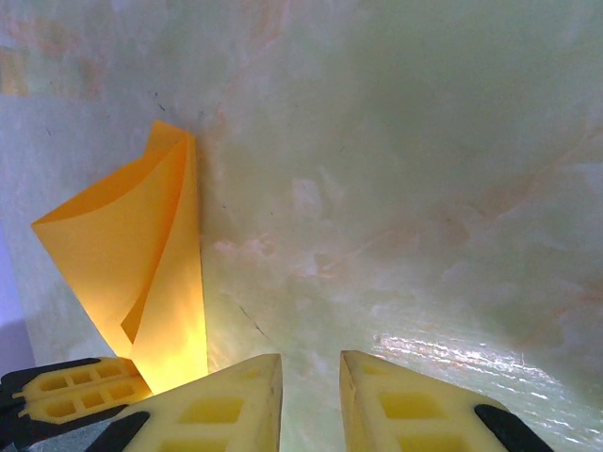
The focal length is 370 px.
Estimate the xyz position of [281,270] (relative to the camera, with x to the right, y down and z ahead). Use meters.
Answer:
(-0.009, 0.018, 0.152)

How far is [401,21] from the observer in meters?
0.101

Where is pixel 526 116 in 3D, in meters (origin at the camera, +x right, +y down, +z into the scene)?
(0.053, -0.026, 0.086)

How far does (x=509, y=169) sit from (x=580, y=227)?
20 mm

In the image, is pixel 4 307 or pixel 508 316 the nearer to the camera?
pixel 508 316

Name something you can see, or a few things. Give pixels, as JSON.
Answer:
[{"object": "paper plane", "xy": [141, 272]}]

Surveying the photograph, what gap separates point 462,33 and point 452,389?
0.084 meters

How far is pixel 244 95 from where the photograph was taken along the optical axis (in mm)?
147

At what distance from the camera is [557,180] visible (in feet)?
0.276

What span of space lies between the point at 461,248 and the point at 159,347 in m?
0.150

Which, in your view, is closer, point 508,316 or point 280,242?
point 508,316

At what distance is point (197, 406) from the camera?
0.070 meters

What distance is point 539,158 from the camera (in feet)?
0.282

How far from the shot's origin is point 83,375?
0.176m

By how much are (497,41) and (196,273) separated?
0.158 metres

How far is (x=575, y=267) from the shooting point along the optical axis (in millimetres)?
85

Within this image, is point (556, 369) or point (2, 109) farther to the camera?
point (2, 109)

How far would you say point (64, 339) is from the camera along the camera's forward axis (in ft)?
1.337
